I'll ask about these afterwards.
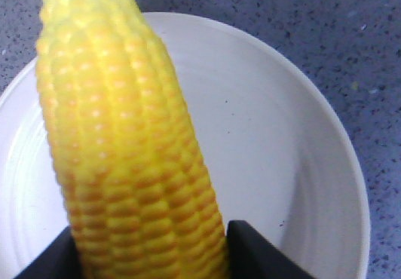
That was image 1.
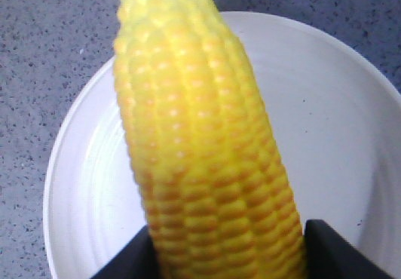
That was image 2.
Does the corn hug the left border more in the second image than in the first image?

No

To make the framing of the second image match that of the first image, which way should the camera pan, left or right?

Right

